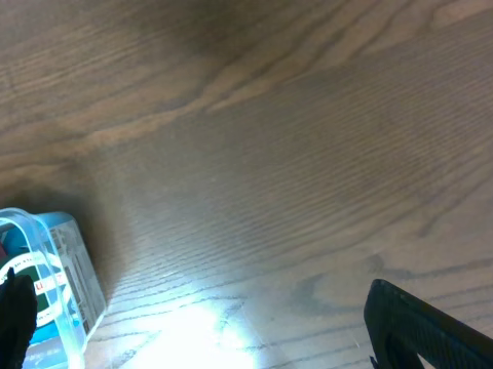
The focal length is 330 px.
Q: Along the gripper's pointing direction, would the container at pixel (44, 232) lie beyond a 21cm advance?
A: no
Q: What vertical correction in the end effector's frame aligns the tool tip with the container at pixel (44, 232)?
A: down 6.6cm
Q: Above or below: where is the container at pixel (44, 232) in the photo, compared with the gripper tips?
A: above
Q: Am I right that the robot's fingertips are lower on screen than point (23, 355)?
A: no
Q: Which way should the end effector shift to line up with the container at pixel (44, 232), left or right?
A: left
